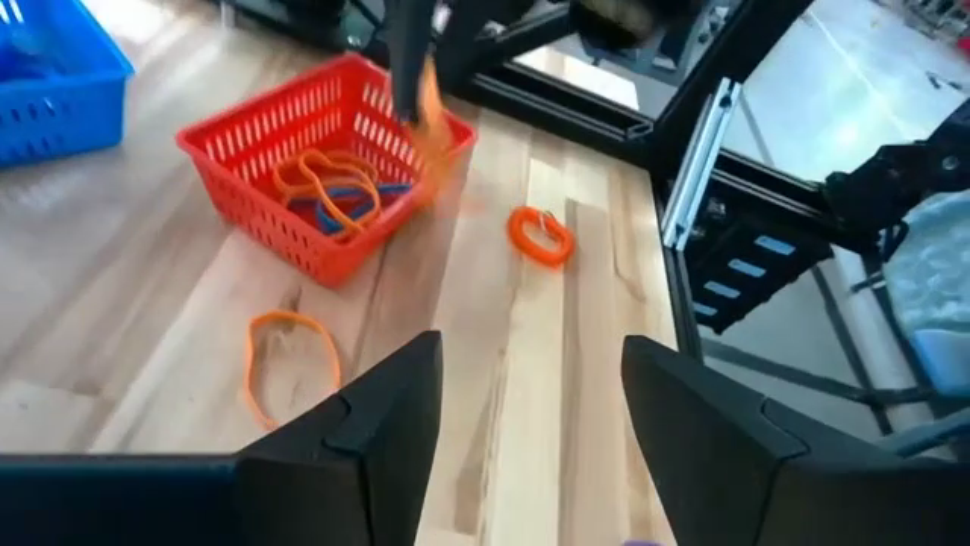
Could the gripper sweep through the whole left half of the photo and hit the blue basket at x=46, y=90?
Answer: Yes
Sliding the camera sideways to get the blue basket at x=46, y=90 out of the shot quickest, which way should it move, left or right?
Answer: Right
